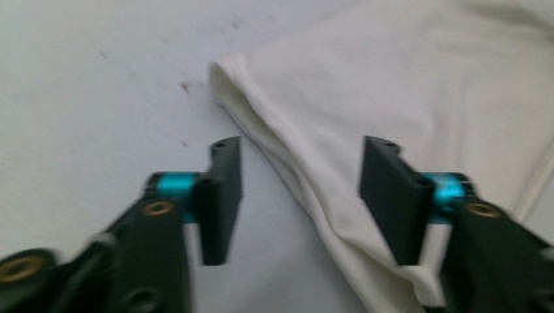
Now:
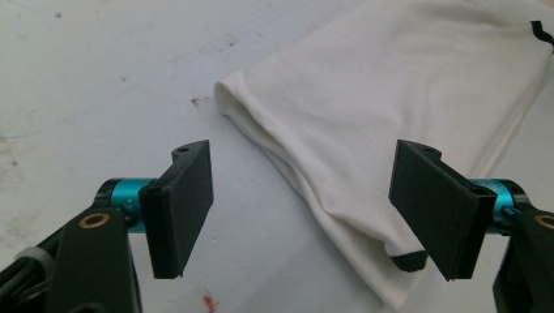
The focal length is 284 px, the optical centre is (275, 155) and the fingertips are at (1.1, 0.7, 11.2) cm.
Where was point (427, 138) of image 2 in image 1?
[464, 149]
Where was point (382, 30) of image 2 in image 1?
[410, 22]
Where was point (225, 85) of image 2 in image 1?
[222, 68]
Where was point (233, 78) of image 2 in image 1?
[232, 61]
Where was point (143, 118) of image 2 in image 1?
[120, 100]
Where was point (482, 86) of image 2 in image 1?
[526, 94]
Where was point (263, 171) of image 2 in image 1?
[260, 175]
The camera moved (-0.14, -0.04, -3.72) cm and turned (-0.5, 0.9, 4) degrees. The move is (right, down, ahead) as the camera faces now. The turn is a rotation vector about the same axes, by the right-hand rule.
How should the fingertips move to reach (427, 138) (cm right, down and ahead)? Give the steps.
In image 1: (464, 149)
Lens distortion: small
Corrected for the turn = (464, 149) rotated by (0.5, -0.9, -4) degrees = (457, 134)
Parallax in x = 457 − 427 = 30 px
Pixels from centre = 457 − 275 = 182 px
Depth = (focal length × move right − pixels from centre × move ahead) ÷ parallax = (284 × (-0.14) − 182 × (-3.72)) ÷ 30 = (-39.76 − (-677.04)) ÷ 30 = 637.28 ÷ 30 = 21.2 cm
Right of the camera ≈ 11.5 cm
Down from the camera ≈ -1.3 cm
Offset = (right, down, depth) − fingertips = (11.5, -1.3, 21.2) − (1.1, 0.7, 11.2) = (10.4, -2.0, 10.0) cm
Between the fingers? no
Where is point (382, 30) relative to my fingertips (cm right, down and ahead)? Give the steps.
In image 1: (410, 22)
Lens distortion: small
Corrected for the turn = (410, 22) rotated by (0.5, -0.9, -4) degrees = (396, 11)
Parallax in y = 11 − 30 = -19 px
Pixels from centre = 11 − 155 = -144 px
Depth = (focal length × move down − pixels from centre × move ahead) ÷ parallax = (284 × (-0.04) − (-144) × (-3.72)) ÷ (-19) = (-11.36 − 535.68) ÷ (-19) = -547.04 ÷ (-19) = 28.8 cm
Right of the camera = (x − centre x) × depth ÷ focal length = (382 − 275) × 28.8 ÷ 284 = 10.9 cm
Down from the camera = (y − centre y) × depth ÷ focal length = (30 − 155) × 28.8 ÷ 284 = -12.7 cm
Offset = (right, down, depth) − fingertips = (10.9, -12.7, 28.8) − (1.1, 0.7, 11.2) = (9.8, -13.4, 17.6) cm
Between the fingers? no
